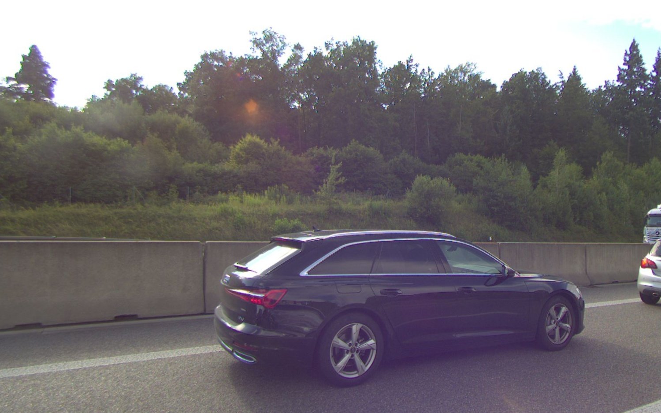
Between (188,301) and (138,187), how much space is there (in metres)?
31.0

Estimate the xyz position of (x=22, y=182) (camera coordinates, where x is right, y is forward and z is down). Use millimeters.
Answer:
(-20215, 30785, -1457)

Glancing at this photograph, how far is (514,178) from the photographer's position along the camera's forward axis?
150 feet

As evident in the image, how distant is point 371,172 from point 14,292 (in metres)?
39.9

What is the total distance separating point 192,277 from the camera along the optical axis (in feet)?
24.4

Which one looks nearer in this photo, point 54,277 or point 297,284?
point 297,284

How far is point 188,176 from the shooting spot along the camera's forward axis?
38337 millimetres

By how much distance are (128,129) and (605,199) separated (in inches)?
2289

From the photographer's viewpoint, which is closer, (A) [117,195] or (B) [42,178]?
(B) [42,178]

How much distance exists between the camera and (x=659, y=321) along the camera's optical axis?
673cm

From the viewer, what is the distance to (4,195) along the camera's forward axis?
96.3 feet

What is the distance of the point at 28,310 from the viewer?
6413mm

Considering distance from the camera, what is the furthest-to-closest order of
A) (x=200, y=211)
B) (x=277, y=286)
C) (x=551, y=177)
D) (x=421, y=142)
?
(x=421, y=142) > (x=551, y=177) > (x=200, y=211) > (x=277, y=286)

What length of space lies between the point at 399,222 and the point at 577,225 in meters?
23.3

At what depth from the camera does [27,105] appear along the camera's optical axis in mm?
52748

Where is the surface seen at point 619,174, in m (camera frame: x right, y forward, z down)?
(43.38, 61.78, -4.70)

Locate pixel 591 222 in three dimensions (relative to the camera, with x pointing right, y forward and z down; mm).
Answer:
(29687, 46932, 1691)

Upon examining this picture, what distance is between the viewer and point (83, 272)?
684 cm

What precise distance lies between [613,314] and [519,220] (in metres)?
38.0

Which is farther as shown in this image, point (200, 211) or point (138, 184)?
point (138, 184)

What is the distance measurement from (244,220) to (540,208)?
3033cm

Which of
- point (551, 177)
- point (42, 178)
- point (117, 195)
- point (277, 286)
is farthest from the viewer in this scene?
point (551, 177)

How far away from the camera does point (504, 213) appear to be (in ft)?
134
